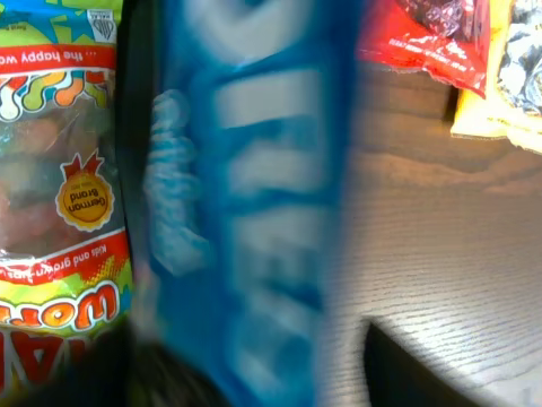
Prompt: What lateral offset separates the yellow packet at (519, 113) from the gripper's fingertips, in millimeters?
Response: right by 189 mm

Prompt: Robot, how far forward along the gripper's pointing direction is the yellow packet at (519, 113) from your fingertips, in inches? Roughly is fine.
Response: ~7 in

